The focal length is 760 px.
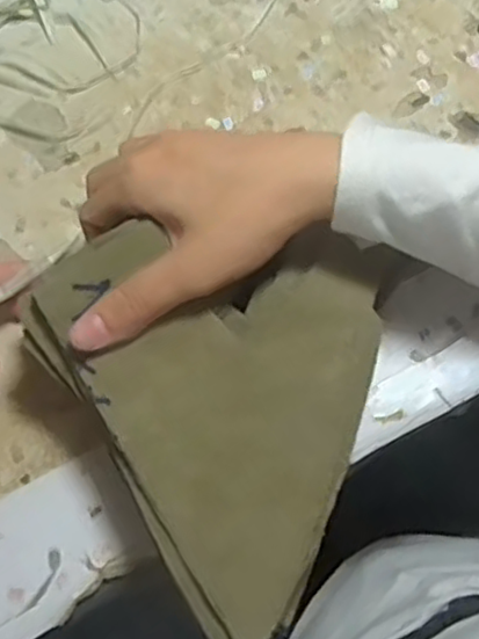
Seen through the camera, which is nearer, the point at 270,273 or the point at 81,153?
the point at 270,273

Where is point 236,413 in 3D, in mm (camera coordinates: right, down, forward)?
(-1, 35, 299)

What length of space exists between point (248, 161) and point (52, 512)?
176 millimetres

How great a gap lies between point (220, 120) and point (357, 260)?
0.12 m

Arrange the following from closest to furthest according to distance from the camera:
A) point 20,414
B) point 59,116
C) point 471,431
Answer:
point 20,414, point 59,116, point 471,431

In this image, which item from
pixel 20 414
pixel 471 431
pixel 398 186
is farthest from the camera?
pixel 471 431

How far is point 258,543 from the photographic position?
0.959 feet

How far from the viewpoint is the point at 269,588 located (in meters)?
0.29

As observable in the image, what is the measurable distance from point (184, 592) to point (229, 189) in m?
0.15

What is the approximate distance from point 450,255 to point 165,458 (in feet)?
0.45

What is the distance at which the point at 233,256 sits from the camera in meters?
0.30

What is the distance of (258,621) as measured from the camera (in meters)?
0.29

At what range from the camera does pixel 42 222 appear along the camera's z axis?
0.39 meters

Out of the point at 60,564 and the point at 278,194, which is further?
the point at 60,564

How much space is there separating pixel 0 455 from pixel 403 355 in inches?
7.43

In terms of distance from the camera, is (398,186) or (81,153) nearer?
(398,186)

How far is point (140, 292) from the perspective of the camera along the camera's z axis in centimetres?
30.1

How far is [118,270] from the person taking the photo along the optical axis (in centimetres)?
31.5

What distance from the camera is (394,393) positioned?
0.36 metres

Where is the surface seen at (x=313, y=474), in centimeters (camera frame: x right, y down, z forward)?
(2.9, 5.8, 29.7)

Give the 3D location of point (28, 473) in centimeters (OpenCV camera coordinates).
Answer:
(-9.3, 6.7, 35.8)

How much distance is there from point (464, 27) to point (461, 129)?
6.7cm

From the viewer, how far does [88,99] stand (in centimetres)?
40.6
